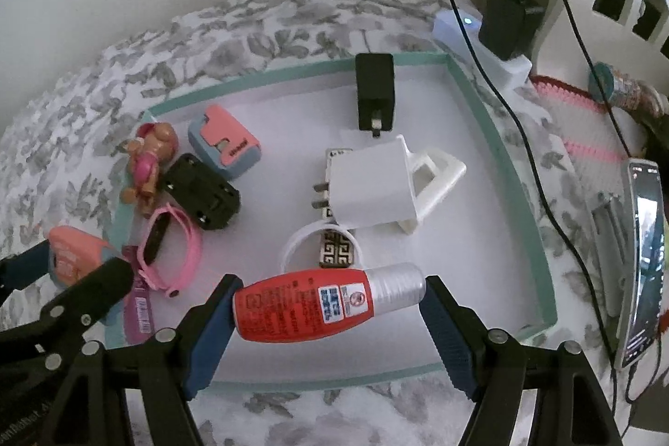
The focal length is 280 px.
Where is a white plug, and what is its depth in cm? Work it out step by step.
Location: (373, 185)
Endpoints: (393, 223), (398, 135)
Span in pixels = √((398 - 393)² + (223 - 135)²) = 88 px
Actual span ≈ 4.6 cm
Depth = focal length × actual span / span in pixels = 280 × 4.6 / 88 = 14.6 cm
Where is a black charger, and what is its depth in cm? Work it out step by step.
Location: (373, 89)
Endpoints: (356, 96), (395, 94)
Span in pixels = √((395 - 356)² + (96 - 94)²) = 39 px
Actual span ≈ 2.7 cm
Depth = focal length × actual span / span in pixels = 280 × 2.7 / 39 = 19.4 cm
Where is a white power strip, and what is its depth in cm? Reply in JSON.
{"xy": [475, 42], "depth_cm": 22.3}
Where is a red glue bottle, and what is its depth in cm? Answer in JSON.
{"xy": [314, 307], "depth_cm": 9.6}
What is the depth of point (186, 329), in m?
0.07
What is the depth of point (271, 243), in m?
0.18
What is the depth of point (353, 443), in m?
0.12
